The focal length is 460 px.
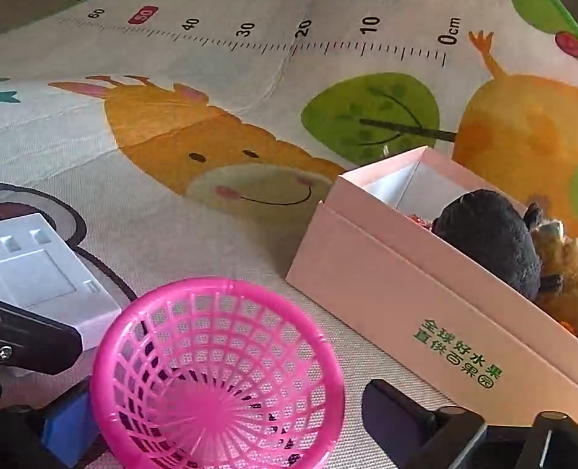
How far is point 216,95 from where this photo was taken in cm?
53.0

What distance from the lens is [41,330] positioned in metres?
0.127

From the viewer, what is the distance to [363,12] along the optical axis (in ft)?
1.832

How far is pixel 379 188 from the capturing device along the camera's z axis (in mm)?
311

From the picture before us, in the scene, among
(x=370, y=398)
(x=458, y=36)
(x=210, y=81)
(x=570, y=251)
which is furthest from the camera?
(x=210, y=81)

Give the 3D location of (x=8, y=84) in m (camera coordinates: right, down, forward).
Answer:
(-0.252, -0.146, 0.353)

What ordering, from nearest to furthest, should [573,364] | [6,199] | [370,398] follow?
[370,398], [573,364], [6,199]

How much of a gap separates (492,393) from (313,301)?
0.351 ft

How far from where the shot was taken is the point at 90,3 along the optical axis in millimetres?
740

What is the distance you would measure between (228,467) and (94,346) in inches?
2.93

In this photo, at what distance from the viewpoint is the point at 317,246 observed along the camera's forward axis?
233 mm

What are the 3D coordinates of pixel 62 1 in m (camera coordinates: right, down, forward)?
(-0.776, -0.864, 1.359)

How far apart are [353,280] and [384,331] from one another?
0.031 meters

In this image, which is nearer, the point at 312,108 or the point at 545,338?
the point at 545,338

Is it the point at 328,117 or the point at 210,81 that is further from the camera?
the point at 210,81

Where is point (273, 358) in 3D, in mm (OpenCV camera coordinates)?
(-4, 37, 134)

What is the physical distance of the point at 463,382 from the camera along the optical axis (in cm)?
21.2

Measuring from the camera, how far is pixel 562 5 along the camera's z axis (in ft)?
1.549

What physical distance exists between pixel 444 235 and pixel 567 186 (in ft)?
0.782

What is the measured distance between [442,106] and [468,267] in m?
0.336

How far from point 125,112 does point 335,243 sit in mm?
245

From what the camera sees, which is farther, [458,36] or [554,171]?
[458,36]

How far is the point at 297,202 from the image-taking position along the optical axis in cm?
35.3
